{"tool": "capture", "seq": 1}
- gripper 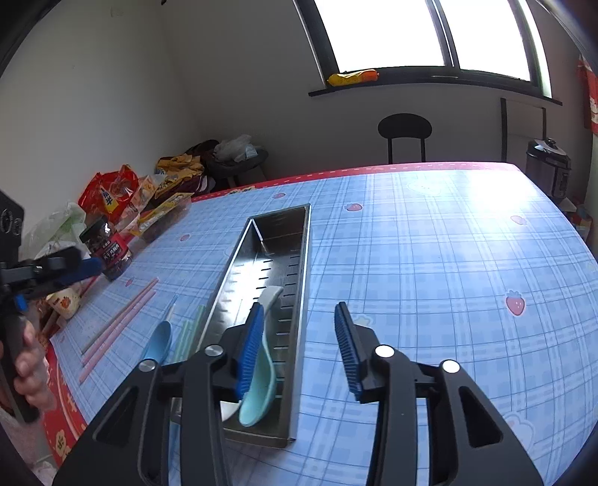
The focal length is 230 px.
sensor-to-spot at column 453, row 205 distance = 28 cm
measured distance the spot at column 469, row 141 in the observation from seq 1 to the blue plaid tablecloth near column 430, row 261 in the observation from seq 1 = 114 cm
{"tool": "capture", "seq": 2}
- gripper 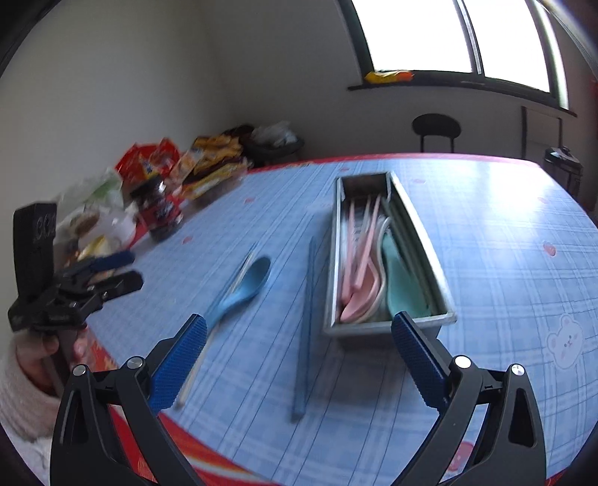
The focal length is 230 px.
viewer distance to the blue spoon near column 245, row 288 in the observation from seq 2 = 25 cm
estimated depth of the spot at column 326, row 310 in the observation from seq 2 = 17 cm
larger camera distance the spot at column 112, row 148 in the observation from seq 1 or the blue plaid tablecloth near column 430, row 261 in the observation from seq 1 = The spot at column 112, row 148 in the observation from seq 1
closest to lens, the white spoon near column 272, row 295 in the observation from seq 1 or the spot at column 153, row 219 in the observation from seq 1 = The white spoon near column 272, row 295 in the observation from seq 1
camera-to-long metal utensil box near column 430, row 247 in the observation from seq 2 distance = 18 cm
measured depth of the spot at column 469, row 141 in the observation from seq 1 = 85 cm
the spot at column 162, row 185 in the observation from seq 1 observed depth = 91 cm
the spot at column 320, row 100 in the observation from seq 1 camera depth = 99 cm
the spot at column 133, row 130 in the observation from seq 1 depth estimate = 83 cm
